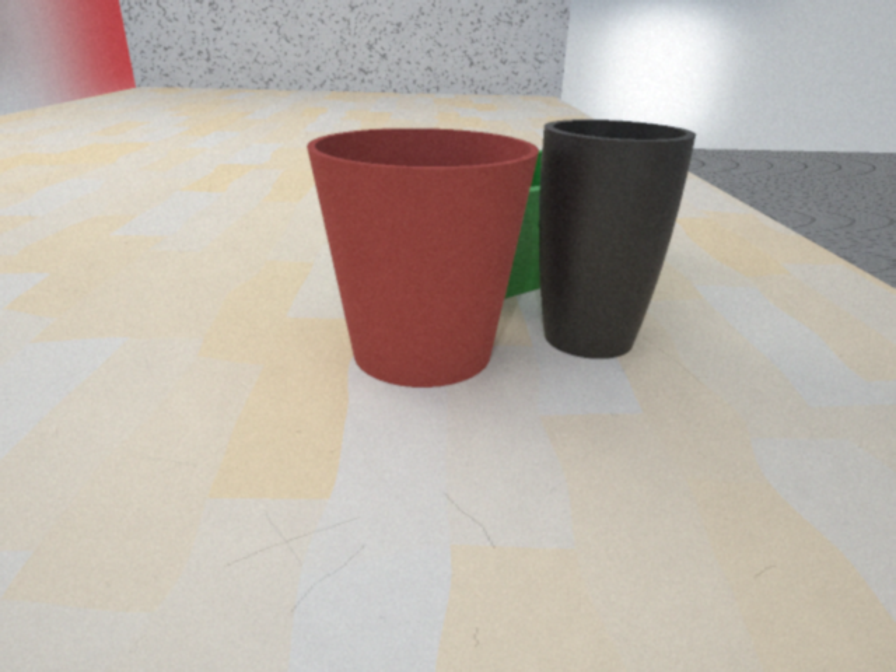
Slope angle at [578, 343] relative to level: 79°
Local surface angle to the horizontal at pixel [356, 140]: 81°
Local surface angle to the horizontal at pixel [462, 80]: 90°
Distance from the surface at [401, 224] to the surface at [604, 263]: 8.8 centimeters
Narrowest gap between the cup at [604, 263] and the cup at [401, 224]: 0.7 centimeters
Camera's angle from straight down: 63°
